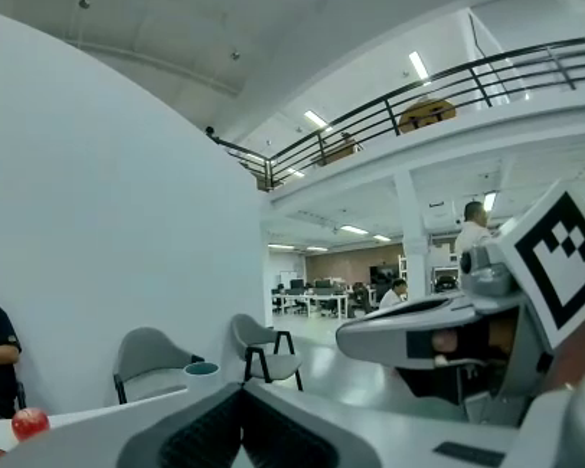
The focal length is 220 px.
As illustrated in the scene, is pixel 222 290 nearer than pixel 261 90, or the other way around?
pixel 222 290

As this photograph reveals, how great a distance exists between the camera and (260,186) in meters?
4.491

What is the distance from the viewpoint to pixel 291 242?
6629 millimetres

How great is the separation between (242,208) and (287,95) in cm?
383.6

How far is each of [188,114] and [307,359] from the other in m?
6.477

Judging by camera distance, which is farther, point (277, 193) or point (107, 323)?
point (277, 193)

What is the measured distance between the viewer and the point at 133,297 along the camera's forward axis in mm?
1006

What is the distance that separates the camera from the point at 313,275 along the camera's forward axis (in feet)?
24.306

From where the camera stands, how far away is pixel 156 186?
4.176 feet

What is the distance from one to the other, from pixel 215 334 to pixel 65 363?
993mm

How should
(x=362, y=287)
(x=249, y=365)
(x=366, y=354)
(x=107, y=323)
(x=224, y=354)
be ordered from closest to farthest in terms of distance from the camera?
(x=366, y=354) → (x=107, y=323) → (x=249, y=365) → (x=224, y=354) → (x=362, y=287)

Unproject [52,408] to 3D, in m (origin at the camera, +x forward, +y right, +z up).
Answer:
(0.455, -1.207, -0.873)

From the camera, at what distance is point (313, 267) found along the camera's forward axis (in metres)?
7.493

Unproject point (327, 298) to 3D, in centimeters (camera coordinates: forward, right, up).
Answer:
(628.2, 107.4, -185.5)

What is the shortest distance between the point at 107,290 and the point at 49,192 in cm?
66.2

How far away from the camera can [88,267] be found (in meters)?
0.846

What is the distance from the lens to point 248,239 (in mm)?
1827
